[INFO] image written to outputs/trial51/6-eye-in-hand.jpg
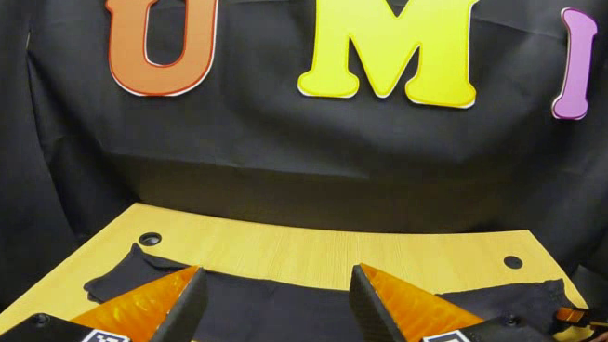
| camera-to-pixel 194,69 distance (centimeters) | 54.1 |
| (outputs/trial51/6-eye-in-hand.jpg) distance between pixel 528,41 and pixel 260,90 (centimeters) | 57.5 |
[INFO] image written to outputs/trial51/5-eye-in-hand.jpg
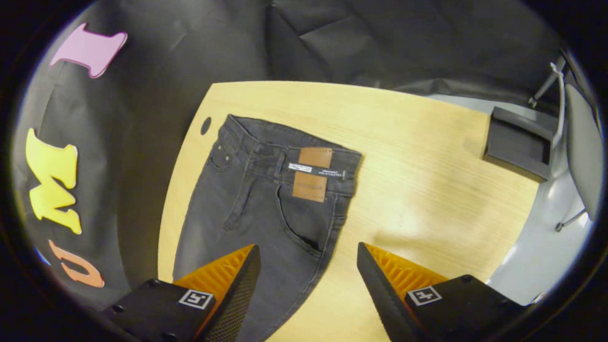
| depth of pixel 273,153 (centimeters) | 27.2 |
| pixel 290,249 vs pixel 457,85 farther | pixel 457,85 |
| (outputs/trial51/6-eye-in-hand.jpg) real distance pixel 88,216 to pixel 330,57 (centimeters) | 83.4 |
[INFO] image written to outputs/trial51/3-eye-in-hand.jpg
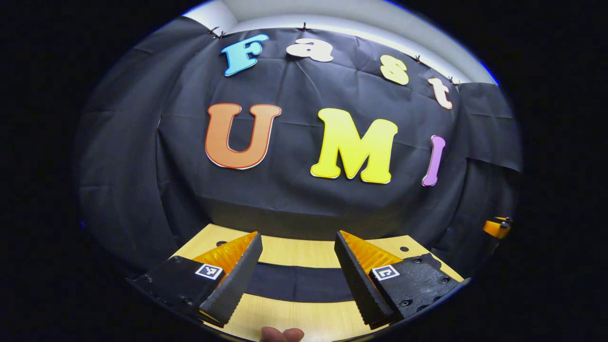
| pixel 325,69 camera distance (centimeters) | 50.7 |
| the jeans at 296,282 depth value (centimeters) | 33.7 |
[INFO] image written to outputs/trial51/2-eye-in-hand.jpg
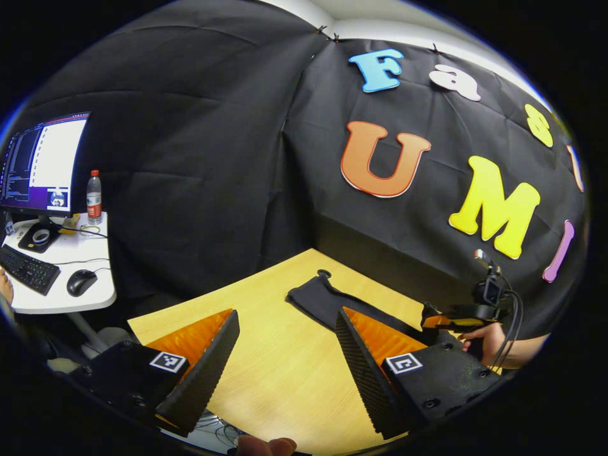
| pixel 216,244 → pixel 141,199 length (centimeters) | 38.6 |
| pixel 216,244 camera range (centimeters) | 79.5 |
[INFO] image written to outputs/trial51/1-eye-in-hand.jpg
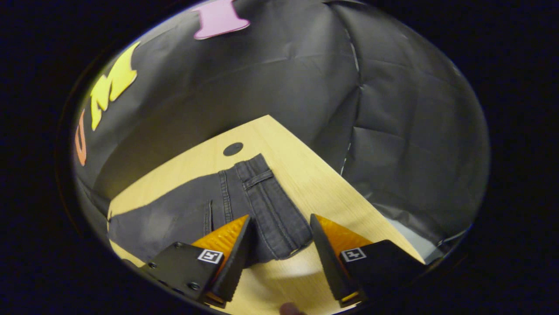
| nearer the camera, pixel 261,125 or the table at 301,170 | table at 301,170 |
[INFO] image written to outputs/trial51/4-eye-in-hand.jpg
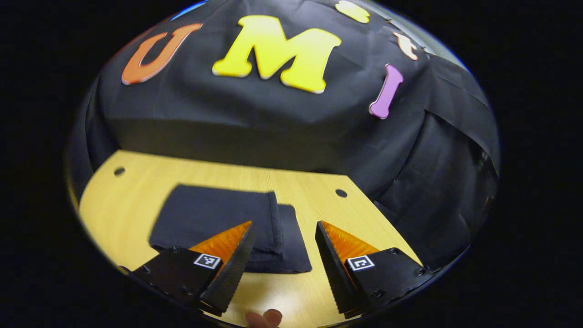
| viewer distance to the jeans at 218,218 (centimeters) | 27.4 |
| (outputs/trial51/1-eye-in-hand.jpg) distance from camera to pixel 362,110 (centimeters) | 47.3 |
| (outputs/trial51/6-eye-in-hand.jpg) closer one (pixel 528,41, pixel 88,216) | pixel 528,41 |
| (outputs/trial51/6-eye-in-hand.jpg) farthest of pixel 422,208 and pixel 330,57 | pixel 422,208 |
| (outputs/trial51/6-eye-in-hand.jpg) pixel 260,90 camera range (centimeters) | 54.2 |
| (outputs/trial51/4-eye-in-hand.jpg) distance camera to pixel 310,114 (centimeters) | 42.5 |
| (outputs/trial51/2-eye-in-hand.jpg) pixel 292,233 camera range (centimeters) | 90.6 |
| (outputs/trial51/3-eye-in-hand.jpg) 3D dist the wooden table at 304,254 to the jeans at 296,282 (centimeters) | 18.6 |
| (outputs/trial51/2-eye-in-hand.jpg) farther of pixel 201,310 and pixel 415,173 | pixel 415,173 |
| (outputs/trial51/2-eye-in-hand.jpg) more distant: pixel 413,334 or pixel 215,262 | pixel 215,262 |
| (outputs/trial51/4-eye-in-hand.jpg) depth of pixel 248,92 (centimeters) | 34.2 |
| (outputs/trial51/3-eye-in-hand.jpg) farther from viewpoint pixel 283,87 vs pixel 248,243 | pixel 283,87 |
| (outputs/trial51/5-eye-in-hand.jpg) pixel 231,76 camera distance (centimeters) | 56.2 |
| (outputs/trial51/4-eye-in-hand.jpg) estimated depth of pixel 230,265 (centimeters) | 6.6 |
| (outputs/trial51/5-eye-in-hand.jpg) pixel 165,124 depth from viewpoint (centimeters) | 48.9 |
